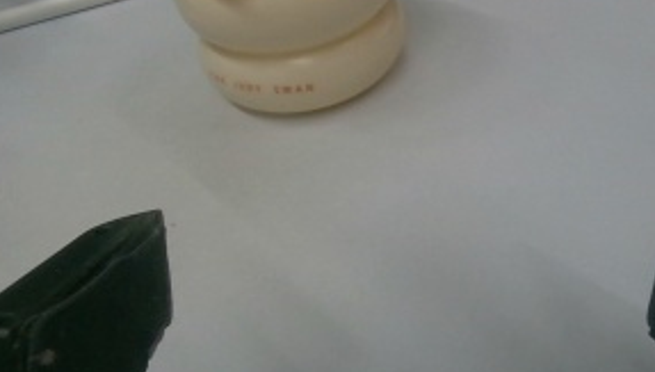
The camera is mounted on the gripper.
From the look of it, pixel 571,67 is 9 inches from the camera.
The real-world distance between pixel 560,106 and pixel 318,192 is approximately 4 inches.
When pixel 318,192 and pixel 530,256 are compared by camera distance, the farther is pixel 318,192.
The depth of pixel 560,106 is 8 inches.
Of pixel 370,67 and pixel 288,236, the camera is closer to pixel 288,236.
Measured in 3D, the distance from pixel 571,67 to pixel 594,281 is 5 inches.
